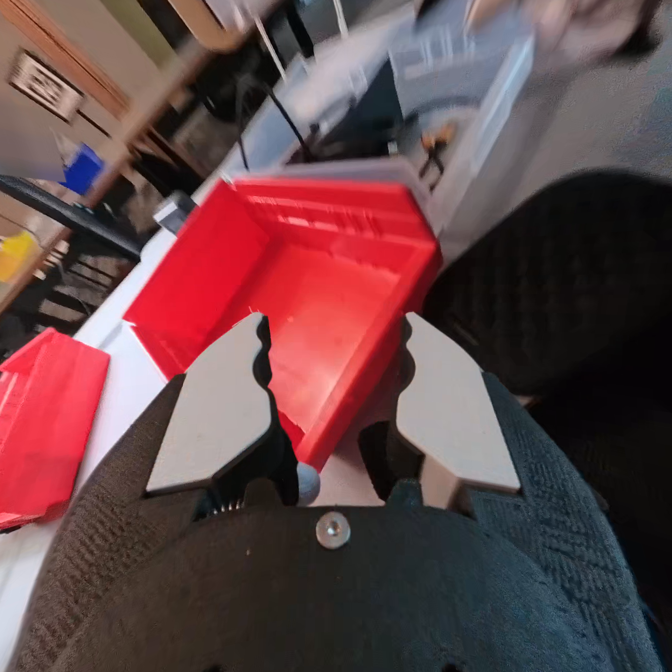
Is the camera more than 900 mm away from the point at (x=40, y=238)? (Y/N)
Y.
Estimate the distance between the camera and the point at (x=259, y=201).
The camera is 336 mm from the point at (x=259, y=201).
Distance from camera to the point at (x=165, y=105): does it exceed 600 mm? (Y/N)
Y.
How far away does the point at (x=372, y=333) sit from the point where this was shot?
The point at (x=372, y=333) sits about 212 mm away.
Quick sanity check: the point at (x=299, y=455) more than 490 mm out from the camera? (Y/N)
N.
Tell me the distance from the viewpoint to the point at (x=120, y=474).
The point at (x=120, y=474) sits about 62 mm away.
